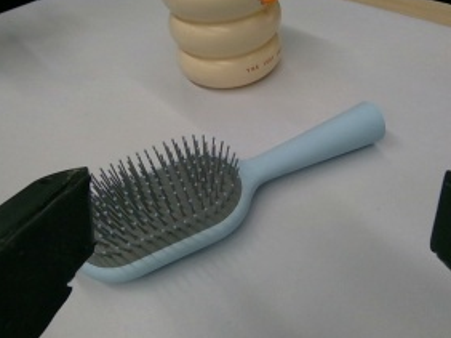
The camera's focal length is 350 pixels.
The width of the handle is 0.9 inches.
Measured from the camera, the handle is 9.4 inches away.
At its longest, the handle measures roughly 3.9 inches.
